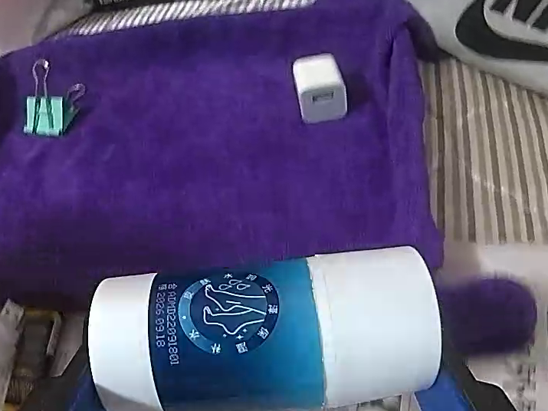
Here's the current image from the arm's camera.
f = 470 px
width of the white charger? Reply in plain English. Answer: 0.027m or so.
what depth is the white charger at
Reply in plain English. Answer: It's about 0.262m away.
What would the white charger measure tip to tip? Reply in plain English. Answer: I'd put the white charger at 0.040m.
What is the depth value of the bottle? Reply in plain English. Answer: Depth: 0.093m.
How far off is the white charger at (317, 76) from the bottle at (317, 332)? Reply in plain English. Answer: It's about 0.198m.
